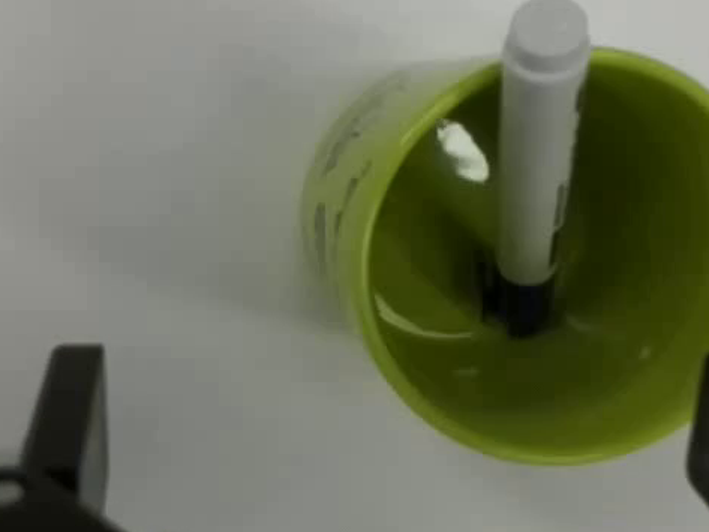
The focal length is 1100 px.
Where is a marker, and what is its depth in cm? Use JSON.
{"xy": [544, 53], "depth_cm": 18.6}
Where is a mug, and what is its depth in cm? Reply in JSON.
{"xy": [697, 158], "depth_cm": 23.1}
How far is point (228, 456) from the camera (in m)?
0.321
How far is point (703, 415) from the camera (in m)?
0.160
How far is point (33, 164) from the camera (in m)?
0.307
